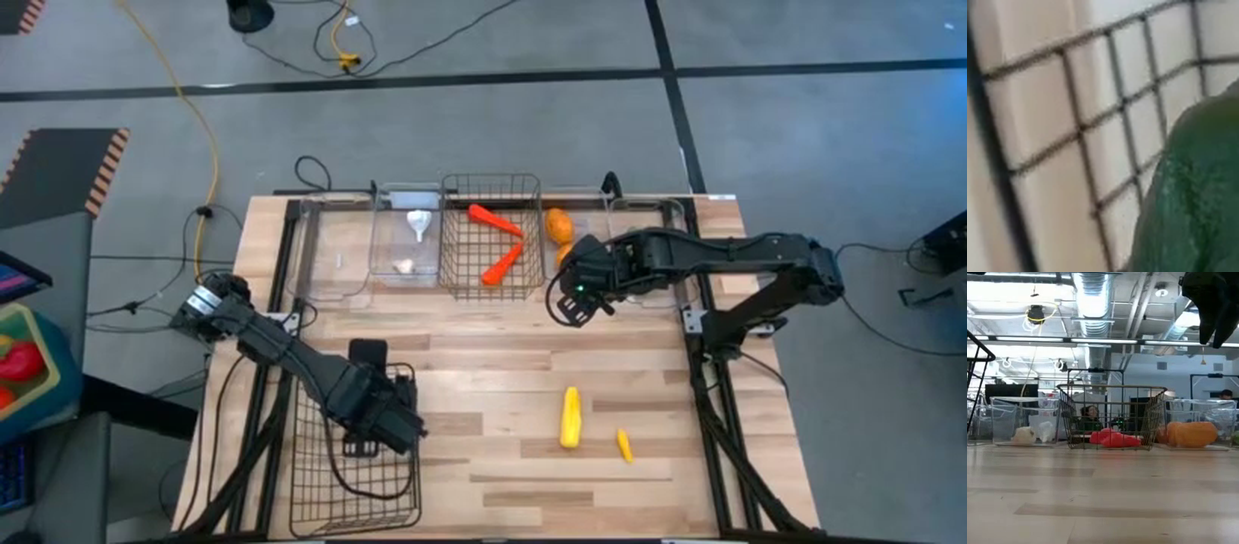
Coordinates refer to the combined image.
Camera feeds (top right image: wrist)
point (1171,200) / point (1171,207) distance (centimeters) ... 0.1
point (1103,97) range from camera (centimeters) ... 27.7
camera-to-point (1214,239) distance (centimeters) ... 7.8
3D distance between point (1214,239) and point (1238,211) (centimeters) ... 0.5
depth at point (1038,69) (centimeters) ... 28.3
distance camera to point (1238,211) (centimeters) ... 7.7
